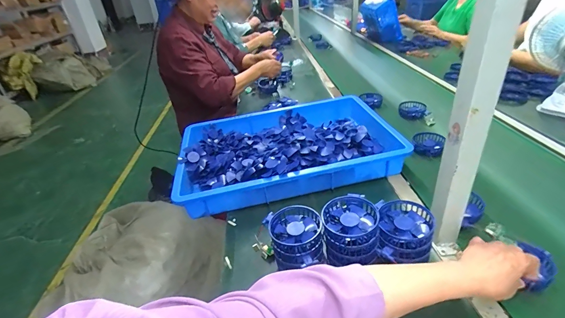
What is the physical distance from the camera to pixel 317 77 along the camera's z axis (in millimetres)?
1385

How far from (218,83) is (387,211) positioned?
32.00 inches

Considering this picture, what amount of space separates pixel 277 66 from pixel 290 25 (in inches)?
58.45

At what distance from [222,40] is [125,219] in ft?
2.82

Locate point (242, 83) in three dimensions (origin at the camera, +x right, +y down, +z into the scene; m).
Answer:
(-0.160, -0.301, 1.156)

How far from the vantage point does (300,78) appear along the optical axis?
1.37 m

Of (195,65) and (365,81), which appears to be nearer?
(195,65)

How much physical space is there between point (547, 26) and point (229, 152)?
98.3 centimetres

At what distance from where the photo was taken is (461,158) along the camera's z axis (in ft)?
1.44

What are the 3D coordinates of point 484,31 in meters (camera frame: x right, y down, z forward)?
(0.242, -0.154, 0.348)

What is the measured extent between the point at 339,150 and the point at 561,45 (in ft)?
2.22

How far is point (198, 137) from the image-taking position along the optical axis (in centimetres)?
86.1

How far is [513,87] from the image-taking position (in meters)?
1.00

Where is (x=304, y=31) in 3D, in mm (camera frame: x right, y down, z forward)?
(152, -872, 1978)

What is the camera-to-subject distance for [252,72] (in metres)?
1.15

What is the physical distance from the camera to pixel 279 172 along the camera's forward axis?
0.67m

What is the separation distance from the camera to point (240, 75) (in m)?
1.13

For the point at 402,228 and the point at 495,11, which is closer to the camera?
the point at 495,11

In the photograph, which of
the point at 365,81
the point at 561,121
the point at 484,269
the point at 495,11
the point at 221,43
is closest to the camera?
the point at 495,11

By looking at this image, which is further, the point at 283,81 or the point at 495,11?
the point at 283,81

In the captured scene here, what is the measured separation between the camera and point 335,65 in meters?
1.64

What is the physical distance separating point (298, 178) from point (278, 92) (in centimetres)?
74.9

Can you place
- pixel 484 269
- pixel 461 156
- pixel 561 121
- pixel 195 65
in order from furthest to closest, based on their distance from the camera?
pixel 195 65
pixel 561 121
pixel 461 156
pixel 484 269
